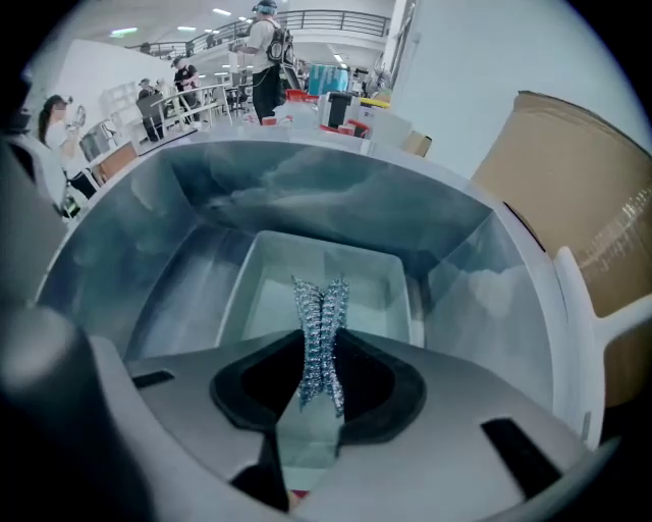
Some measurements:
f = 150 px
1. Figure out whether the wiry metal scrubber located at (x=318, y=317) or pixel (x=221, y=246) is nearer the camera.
The wiry metal scrubber located at (x=318, y=317).
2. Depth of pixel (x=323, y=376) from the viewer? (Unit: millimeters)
93 millimeters.
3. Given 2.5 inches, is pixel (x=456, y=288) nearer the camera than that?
No.
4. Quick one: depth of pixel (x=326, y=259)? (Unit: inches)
6.5 inches.
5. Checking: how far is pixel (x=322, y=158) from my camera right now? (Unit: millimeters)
101 millimeters.
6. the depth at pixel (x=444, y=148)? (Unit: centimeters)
37.8 centimeters.
